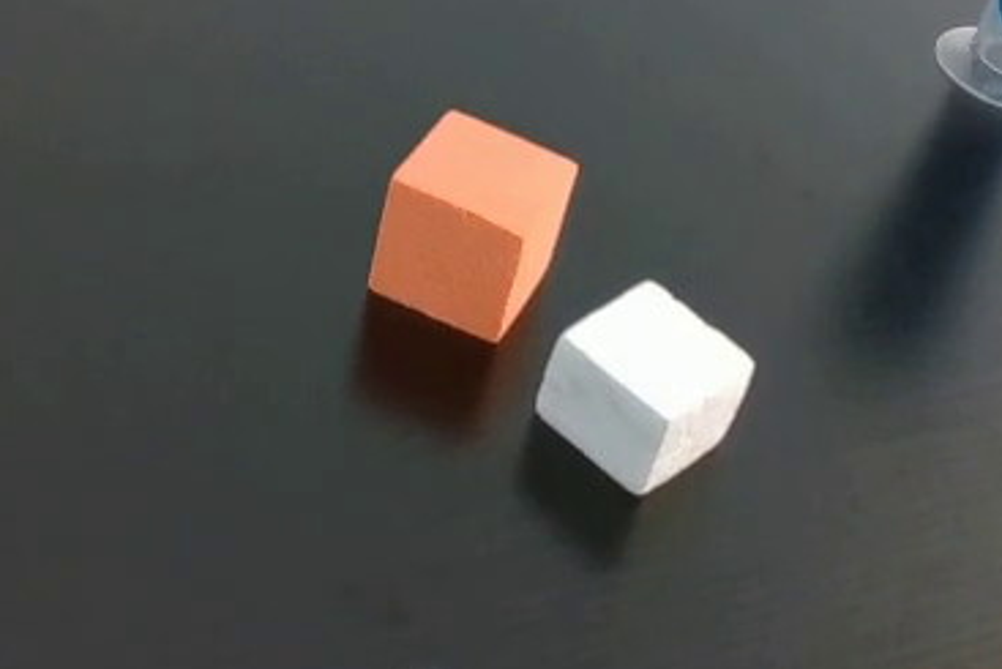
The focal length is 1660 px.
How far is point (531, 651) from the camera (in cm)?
33.8
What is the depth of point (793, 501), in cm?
39.3
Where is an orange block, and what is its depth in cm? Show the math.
Pixel: (479, 200)
Endpoints: (430, 314), (507, 136)
Size in pixels = √((507 − 430)² + (314 − 136)²) = 194 px
Physical size ≈ 4.9 cm
Distance = focal length × physical size ÷ size in pixels = 1660 × 4.9 ÷ 194 = 41.9 cm
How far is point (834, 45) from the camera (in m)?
0.59
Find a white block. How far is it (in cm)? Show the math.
Pixel: (642, 383)
Endpoints: (570, 325), (713, 444)
Size in pixels = √((713 − 570)² + (444 − 325)²) = 186 px
Physical size ≈ 4.4 cm
Distance = focal length × physical size ÷ size in pixels = 1660 × 4.4 ÷ 186 = 39.3 cm
